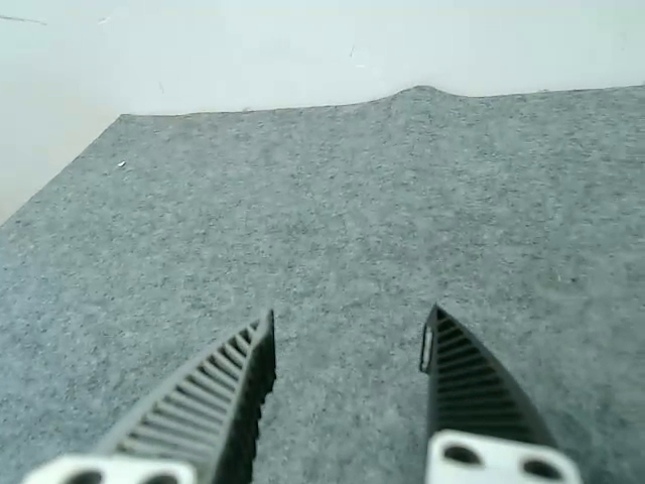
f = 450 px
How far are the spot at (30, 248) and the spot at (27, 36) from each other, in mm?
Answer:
About 268 mm
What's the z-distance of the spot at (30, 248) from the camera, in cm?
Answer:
About 39 cm
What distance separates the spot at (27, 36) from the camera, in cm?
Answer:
About 50 cm
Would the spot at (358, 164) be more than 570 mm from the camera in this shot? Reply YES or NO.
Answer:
NO
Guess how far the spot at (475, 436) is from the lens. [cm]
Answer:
About 8 cm
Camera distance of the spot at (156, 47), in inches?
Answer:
About 19 in
